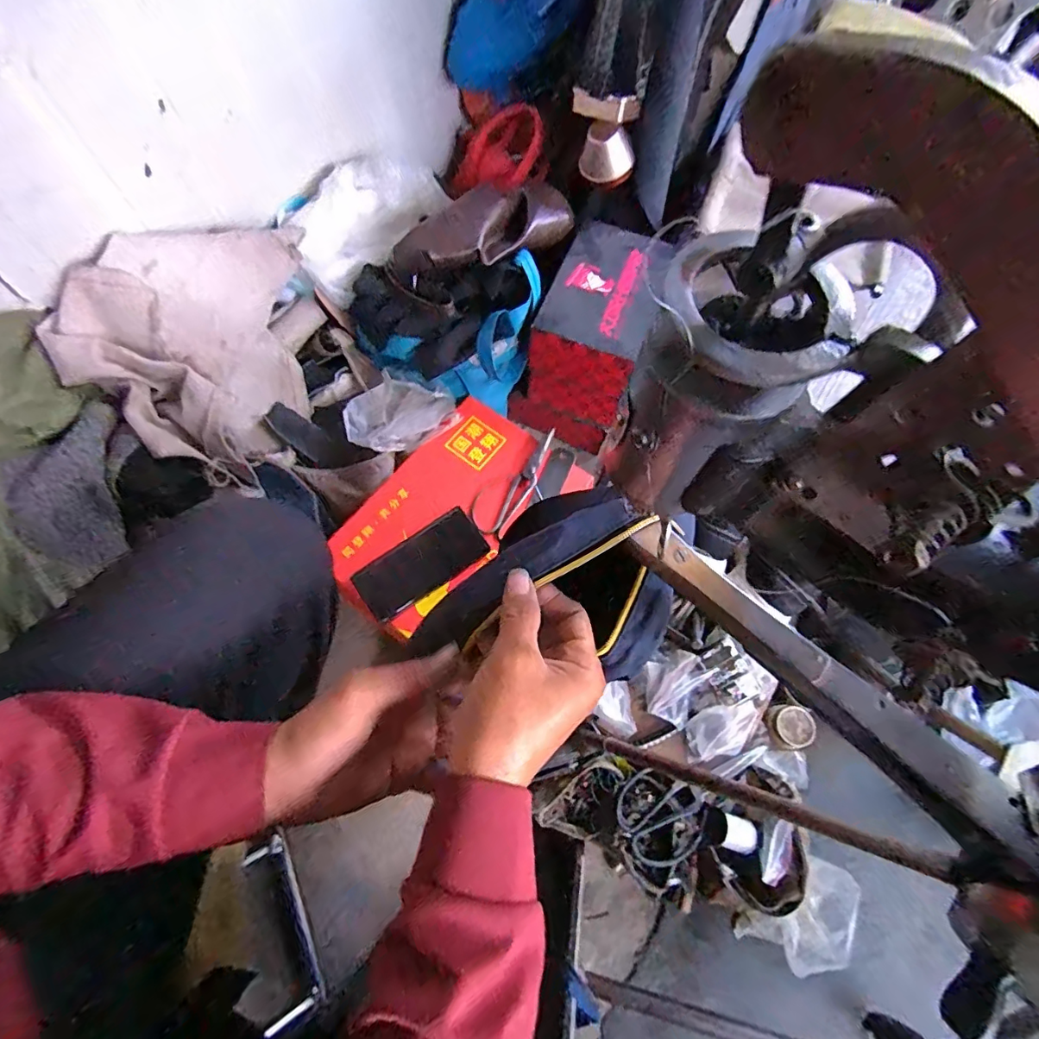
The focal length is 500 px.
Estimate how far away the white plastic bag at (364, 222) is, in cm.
63.2
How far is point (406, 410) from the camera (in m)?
0.618
